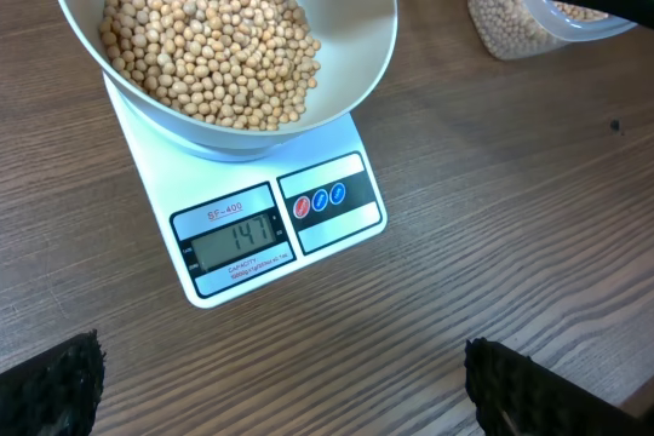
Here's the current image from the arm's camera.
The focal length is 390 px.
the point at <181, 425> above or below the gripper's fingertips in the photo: below
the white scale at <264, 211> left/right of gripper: left
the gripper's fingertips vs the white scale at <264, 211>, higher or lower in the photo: lower
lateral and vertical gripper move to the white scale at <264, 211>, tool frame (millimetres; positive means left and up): [19, -37]
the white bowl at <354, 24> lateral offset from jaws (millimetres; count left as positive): -37
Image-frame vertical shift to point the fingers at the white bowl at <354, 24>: up
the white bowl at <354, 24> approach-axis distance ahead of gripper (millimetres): 197
